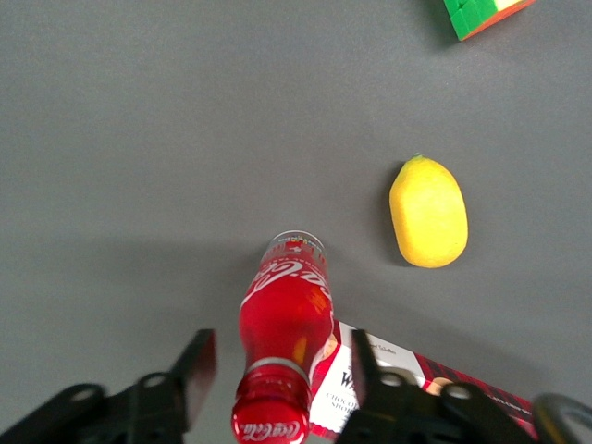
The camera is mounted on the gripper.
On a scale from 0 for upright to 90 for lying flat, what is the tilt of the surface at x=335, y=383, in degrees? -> 88
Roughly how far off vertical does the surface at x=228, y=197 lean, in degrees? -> 90
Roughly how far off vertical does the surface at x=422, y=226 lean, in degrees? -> 74
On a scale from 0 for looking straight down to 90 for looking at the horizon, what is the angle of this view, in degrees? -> 11
